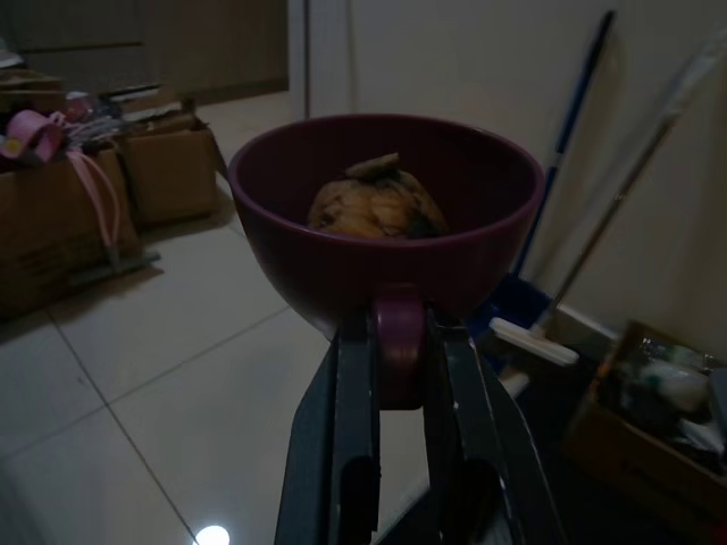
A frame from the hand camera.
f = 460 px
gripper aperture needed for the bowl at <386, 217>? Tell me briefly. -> 8.3 centimeters or so.
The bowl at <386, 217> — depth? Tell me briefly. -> The depth is 13.7 centimeters.
